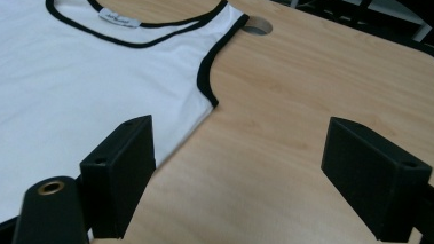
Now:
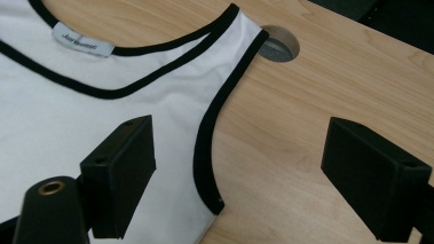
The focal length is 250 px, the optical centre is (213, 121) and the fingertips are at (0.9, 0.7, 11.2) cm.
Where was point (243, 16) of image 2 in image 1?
[230, 7]
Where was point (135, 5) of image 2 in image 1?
[155, 2]
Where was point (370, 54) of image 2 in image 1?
[325, 33]
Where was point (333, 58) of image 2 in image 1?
[298, 35]
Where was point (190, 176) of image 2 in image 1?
[194, 84]
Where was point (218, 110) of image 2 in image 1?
[214, 55]
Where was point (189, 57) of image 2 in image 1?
[193, 28]
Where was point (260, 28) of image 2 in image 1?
[243, 13]
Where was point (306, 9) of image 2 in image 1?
[277, 8]
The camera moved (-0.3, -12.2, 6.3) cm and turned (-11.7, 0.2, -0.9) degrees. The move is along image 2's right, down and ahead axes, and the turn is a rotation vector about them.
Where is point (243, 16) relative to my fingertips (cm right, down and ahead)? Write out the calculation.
Same point in image 1: (230, 7)
Lens distortion: small
With the camera's turn undone = (230, 7) rotated by (11.7, -0.2, 0.9) degrees = (234, -62)
Shift in y = -62 − 16 = -78 px
Pixels from centre = -62 − 121 = -183 px
Depth = (focal length × move down − pixels from centre × move ahead) ÷ shift = (250 × (-12.2) − (-183) × 6.3) ÷ (-78) = (-3050 − (-1152.9)) ÷ (-78) = -1897.1 ÷ (-78) = 24.3 cm
Right of the camera = (x − centre x) × depth ÷ focal length = (243 − 213) × 24.3 ÷ 250 = 2.9 cm
Down from the camera = (y − centre y) × depth ÷ focal length = (16 − 121) × 24.3 ÷ 250 = -10.2 cm
Offset = (right, down, depth) − fingertips = (2.9, -10.2, 24.3) − (0.9, 0.7, 11.2) = (2.0, -10.9, 13.1) cm
Is that point where the fingertips would close? no
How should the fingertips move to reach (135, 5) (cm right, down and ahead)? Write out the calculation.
Same point in image 1: (155, 2)
Lens distortion: small
With the camera's turn undone = (155, 2) rotated by (11.7, -0.2, 0.9) degrees = (149, -70)
Shift in y = -70 − 5 = -75 px
Pixels from centre = -70 − 121 = -191 px
Depth = (focal length × move down − pixels from centre × move ahead) ÷ shift = (250 × (-12.2) − (-191) × 6.3) ÷ (-75) = (-3050 − (-1203.3)) ÷ (-75) = -1846.7 ÷ (-75) = 24.6 cm
Right of the camera ≈ -7.8 cm
Down from the camera ≈ -11.6 cm
Offset = (right, down, depth) − fingertips = (-7.8, -11.6, 24.6) − (0.9, 0.7, 11.2) = (-8.7, -12.3, 13.4) cm
Is that point where the fingertips would close? no
